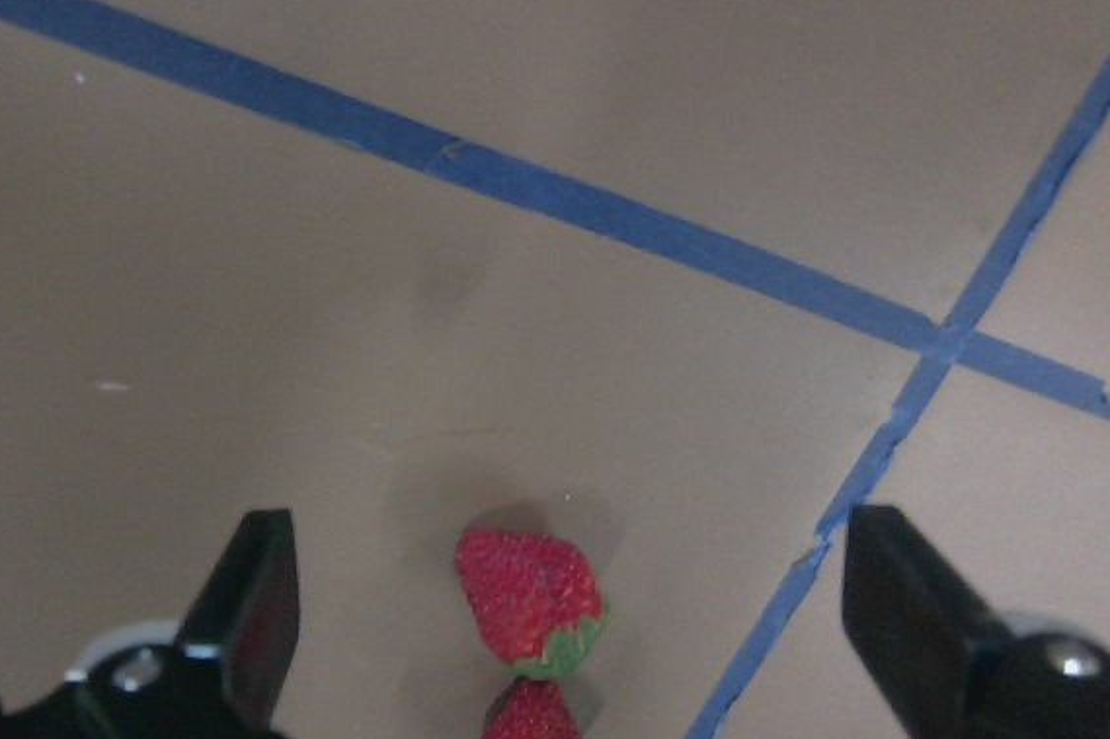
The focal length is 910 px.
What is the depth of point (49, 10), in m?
0.168
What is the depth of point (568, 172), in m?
0.197
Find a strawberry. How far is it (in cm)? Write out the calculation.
Location: (539, 607)
Opposite edges: (510, 531), (564, 675)
Size in the image = √((564 - 510)² + (675 - 531)²) = 154 px
Actual size ≈ 3.5 cm
Distance = focal length × actual size / size in the image = 910 × 3.5 / 154 = 20.7 cm
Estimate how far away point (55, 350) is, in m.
0.193
